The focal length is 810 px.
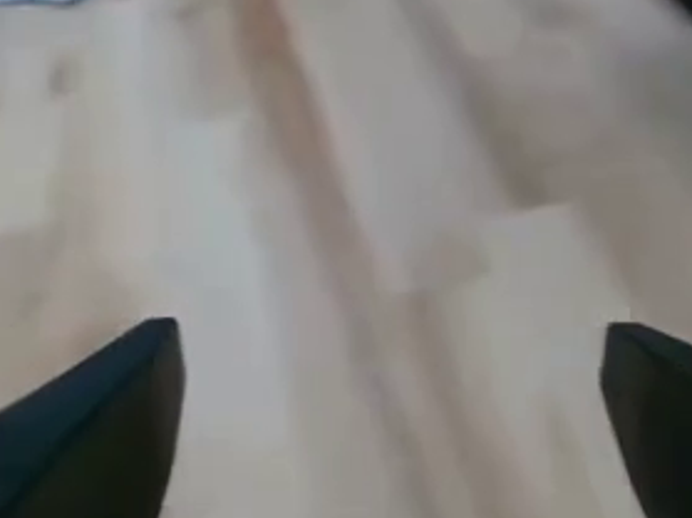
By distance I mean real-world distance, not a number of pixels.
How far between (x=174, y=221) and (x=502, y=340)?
0.519 ft

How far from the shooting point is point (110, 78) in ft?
1.535

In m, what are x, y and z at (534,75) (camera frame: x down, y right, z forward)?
(-0.096, 0.098, 0.427)

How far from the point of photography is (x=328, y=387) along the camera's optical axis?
29.7 centimetres

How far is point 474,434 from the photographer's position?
0.278m

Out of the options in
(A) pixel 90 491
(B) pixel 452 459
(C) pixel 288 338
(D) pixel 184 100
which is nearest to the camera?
(A) pixel 90 491

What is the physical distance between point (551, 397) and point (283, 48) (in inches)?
10.81

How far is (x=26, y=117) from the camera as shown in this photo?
0.447m

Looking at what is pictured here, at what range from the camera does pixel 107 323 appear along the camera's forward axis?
1.082 ft

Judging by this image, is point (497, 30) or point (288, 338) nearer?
point (288, 338)

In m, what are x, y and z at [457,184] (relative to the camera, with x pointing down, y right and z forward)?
(-0.034, 0.050, 0.370)

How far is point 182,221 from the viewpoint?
0.371 metres

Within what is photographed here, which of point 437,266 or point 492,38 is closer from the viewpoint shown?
point 437,266

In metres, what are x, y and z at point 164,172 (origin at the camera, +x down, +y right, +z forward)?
(-0.043, -0.089, 0.398)

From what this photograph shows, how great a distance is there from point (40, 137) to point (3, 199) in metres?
0.050

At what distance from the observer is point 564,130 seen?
391mm

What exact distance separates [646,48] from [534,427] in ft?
0.819

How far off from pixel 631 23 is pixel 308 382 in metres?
0.291

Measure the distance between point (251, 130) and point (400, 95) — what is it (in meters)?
0.080

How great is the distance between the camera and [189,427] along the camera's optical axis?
290 millimetres

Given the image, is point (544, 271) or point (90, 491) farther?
point (544, 271)

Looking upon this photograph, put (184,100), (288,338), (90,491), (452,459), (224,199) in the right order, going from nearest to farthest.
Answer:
1. (90,491)
2. (452,459)
3. (288,338)
4. (224,199)
5. (184,100)

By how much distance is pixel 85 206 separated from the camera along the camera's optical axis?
385 millimetres
